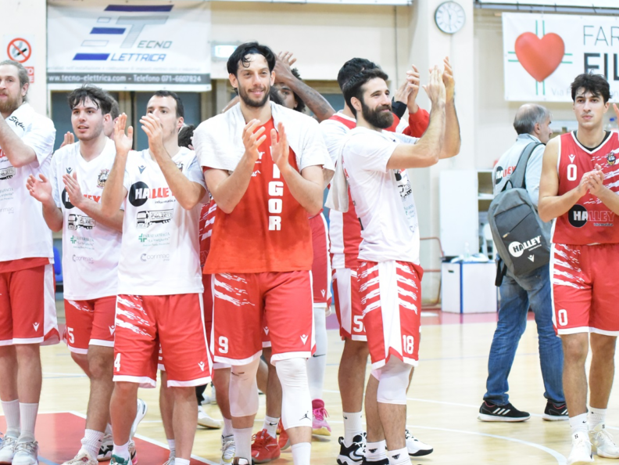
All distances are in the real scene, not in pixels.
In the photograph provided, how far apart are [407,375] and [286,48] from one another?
1015 cm

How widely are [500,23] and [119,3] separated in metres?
5.79

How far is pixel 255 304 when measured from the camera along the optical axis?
4.36m

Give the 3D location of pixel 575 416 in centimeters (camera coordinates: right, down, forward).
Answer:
(135, 93, 520)

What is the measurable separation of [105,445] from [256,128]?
6.59ft

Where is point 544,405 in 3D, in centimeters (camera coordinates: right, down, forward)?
(161, 119, 702)

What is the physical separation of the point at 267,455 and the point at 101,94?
6.85 feet

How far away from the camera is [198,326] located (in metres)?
4.52

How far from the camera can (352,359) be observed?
17.0 ft

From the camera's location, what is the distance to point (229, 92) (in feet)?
46.7

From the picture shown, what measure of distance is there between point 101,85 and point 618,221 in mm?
9325

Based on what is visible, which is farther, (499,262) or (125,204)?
(499,262)

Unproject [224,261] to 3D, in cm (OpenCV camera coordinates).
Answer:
(-37, 12, 435)

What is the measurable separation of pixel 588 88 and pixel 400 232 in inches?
55.4

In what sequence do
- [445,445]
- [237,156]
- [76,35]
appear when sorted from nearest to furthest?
[237,156] < [445,445] < [76,35]

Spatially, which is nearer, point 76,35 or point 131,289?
point 131,289

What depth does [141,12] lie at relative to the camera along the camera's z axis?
13.6 m

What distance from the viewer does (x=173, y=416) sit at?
4.55 meters

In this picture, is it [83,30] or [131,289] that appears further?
[83,30]

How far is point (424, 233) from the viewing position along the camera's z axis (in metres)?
14.7

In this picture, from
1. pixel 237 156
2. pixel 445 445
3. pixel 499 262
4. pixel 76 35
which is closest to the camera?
pixel 237 156

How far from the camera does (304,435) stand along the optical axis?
14.0ft

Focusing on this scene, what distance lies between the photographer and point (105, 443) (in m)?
5.23
